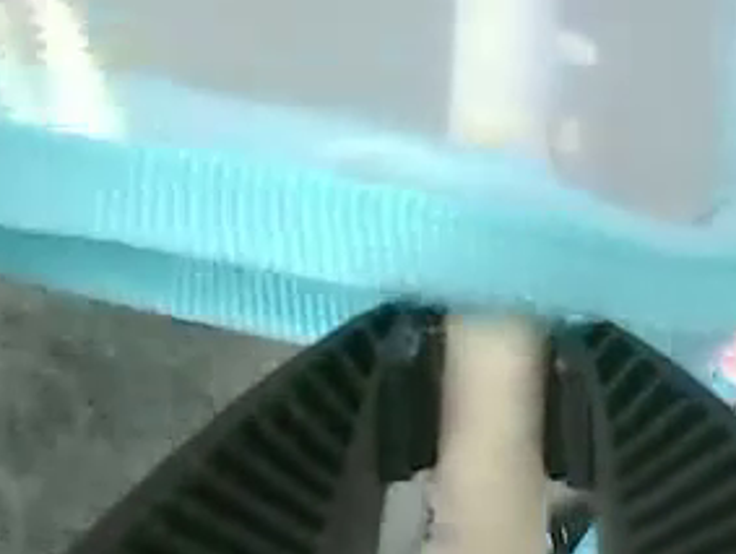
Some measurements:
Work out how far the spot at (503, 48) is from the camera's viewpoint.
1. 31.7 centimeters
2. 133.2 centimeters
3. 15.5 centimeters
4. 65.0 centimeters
3

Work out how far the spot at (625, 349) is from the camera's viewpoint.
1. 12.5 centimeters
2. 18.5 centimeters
1

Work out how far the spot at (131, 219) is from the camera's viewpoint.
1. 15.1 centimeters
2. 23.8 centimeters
1

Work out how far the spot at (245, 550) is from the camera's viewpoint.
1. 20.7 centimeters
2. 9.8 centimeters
2

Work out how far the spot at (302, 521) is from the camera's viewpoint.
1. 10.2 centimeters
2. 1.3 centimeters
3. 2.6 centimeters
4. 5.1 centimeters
1

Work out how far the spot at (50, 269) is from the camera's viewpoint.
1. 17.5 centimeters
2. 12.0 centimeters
1

